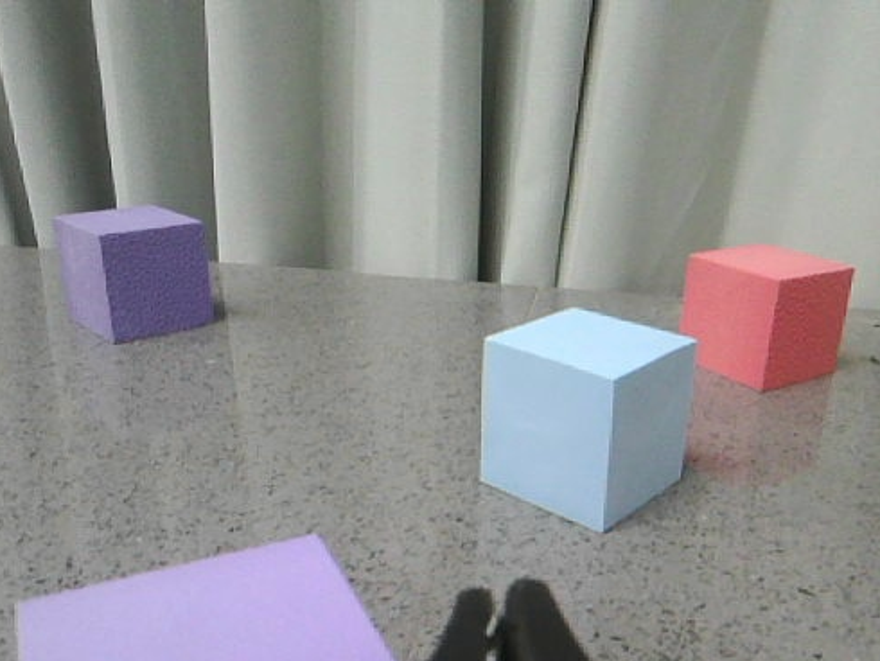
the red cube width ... 3in.
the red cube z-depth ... 18in.
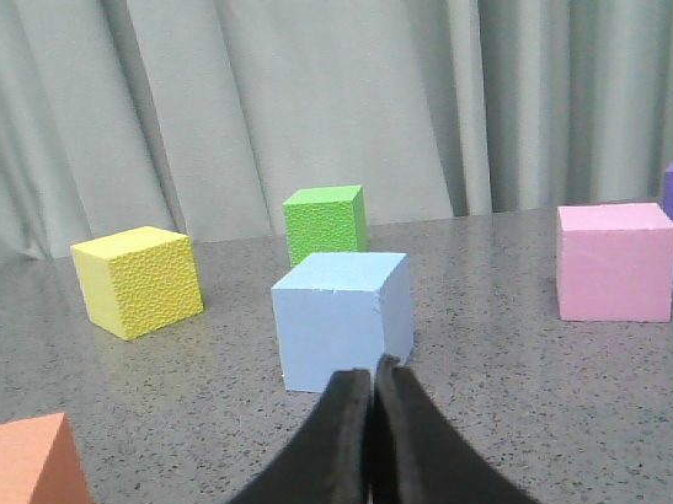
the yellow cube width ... 3in.
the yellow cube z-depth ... 16in.
